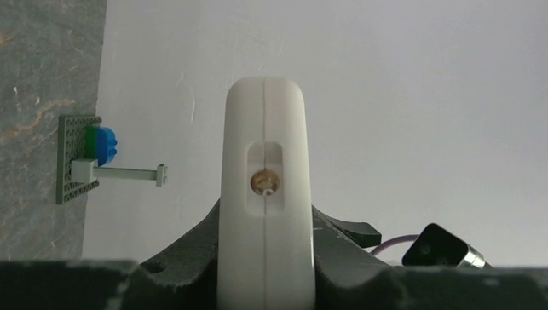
<question>Report the depth value at the point at (175,72). In inches, please.</question>
<answer>Roughly 27.6 in.</answer>
<question>Which is at less depth: the point at (73,158) or the point at (302,68)?</question>
<answer>The point at (73,158).</answer>
<question>Let me check the distance from the point at (73,158) to the point at (453,153). In inches, please.</question>
<answer>Roughly 27.4 in.</answer>
<question>How far into the scene is the point at (453,153), counting from the camera (inches)?</question>
<answer>Roughly 29.4 in.</answer>
